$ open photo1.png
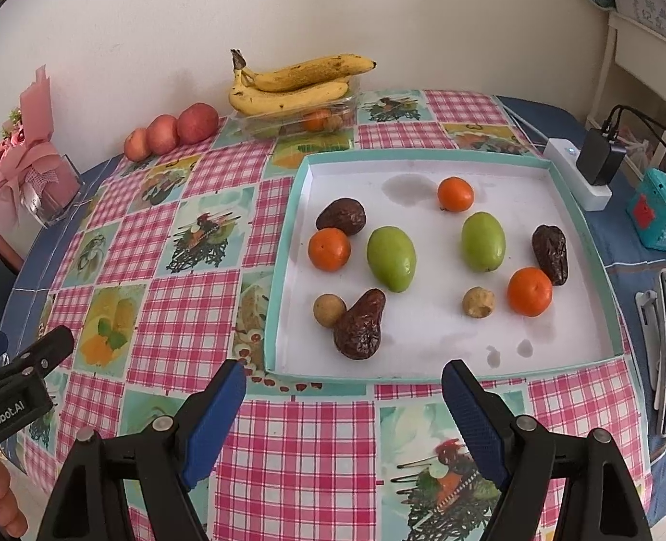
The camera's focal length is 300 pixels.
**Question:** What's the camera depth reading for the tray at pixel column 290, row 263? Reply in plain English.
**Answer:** Approximately 25.6 centimeters.

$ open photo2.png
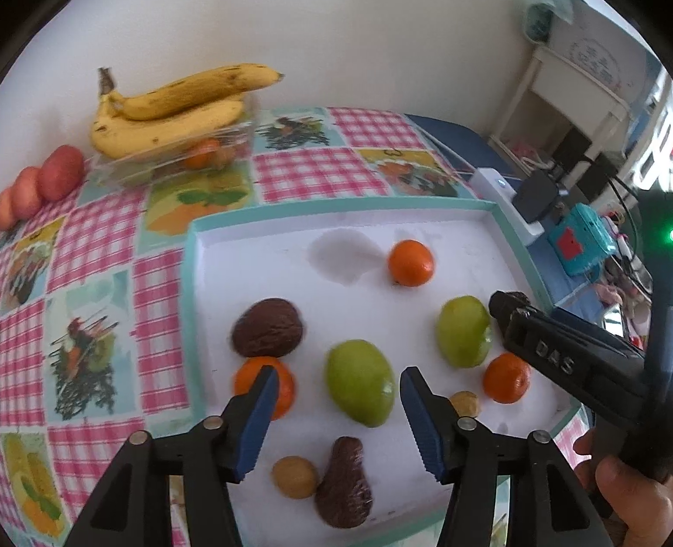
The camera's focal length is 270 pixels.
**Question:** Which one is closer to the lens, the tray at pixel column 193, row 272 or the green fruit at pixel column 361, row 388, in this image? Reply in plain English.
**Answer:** That would be the green fruit.

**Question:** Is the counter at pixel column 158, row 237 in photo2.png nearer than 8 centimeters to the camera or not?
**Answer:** no

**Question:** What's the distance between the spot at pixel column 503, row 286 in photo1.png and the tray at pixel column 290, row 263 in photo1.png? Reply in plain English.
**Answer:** About 18.5 centimeters, straight-line.

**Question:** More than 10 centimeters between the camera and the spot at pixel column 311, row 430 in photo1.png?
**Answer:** yes

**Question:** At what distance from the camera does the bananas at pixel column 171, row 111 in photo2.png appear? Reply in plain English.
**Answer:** It's roughly 20.4 centimeters from the lens.

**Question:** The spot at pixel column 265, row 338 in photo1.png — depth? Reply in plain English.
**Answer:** Roughly 20.2 centimeters from the viewpoint.

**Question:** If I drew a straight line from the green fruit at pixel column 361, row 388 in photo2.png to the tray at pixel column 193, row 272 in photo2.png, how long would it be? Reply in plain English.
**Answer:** The distance is about 12.6 centimeters.

